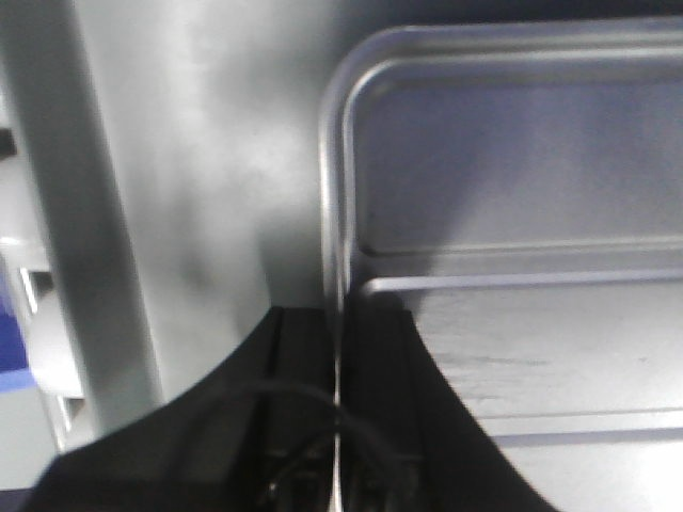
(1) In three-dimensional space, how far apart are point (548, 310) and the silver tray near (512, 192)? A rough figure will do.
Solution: Approximately 0.03m.
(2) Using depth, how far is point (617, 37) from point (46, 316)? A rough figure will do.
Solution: 0.13m or so.
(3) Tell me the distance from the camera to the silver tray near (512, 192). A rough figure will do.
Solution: Looks like 0.11m.
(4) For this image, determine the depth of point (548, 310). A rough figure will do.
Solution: It's 0.12m away.
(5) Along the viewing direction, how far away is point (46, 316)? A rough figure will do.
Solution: Close to 0.11m.
